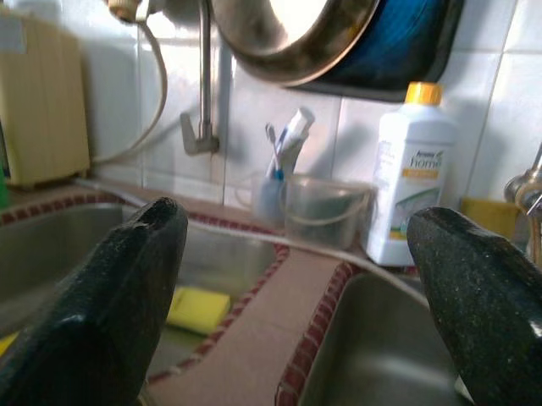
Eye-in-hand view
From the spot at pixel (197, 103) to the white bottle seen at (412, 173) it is 39 cm.
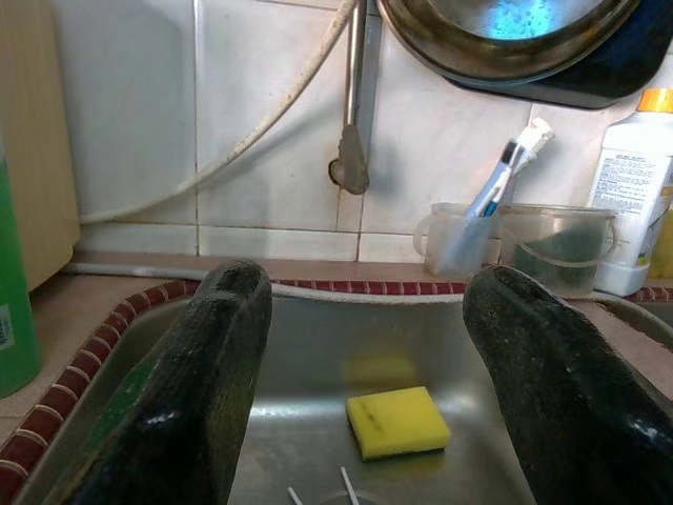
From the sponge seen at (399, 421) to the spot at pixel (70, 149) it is 45 cm.
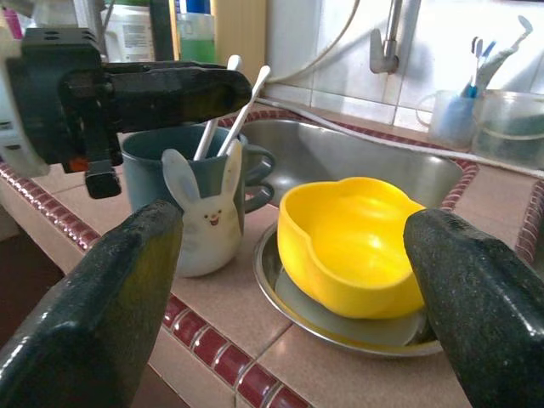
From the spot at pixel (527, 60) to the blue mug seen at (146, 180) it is 58 cm.
